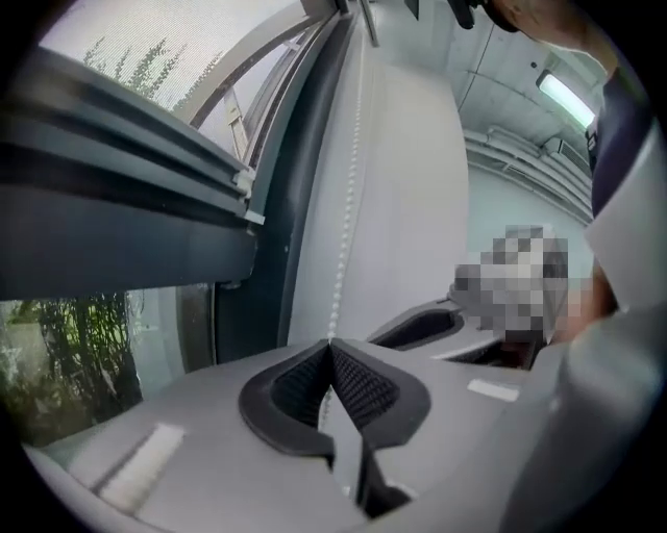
Question: How far is pixel (x=430, y=153) from where the picture was taken?
Answer: about 7.1 inches

Question: Ranking pixel (x=264, y=169) and pixel (x=213, y=315) by distance from the camera, which comes out farther?
Answer: pixel (x=213, y=315)

Question: Depth reading at pixel (x=412, y=162)?
Answer: about 7.5 inches

Question: How far into the scene is pixel (x=272, y=245), counting from the camera?
Answer: about 7.9 inches

Question: distance camera pixel (x=350, y=307)
Answer: about 8.4 inches

Question: Pixel (x=240, y=157): less than 20 inches from camera?
Answer: yes

